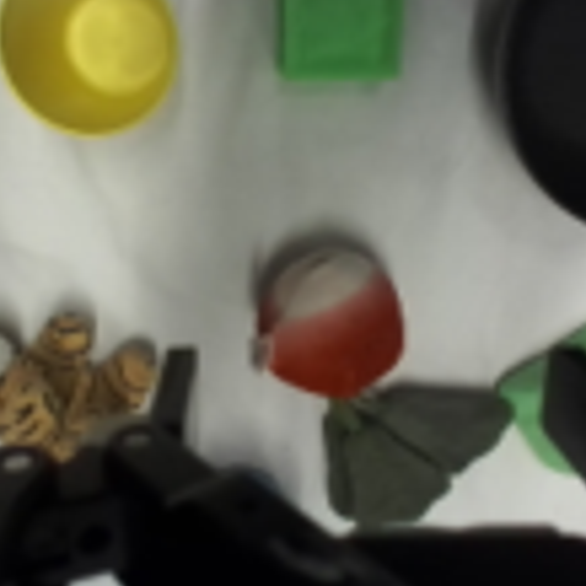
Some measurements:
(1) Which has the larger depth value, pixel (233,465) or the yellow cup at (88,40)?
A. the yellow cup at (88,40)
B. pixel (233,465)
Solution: B
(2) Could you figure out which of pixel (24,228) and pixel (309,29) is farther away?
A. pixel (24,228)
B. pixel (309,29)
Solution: A
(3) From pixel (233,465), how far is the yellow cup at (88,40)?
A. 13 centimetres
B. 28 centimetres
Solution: B
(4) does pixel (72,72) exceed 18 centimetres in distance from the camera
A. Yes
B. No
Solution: A
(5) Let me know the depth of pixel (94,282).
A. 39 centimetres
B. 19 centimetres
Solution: A
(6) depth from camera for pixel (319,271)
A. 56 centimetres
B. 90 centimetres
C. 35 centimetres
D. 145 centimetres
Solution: C
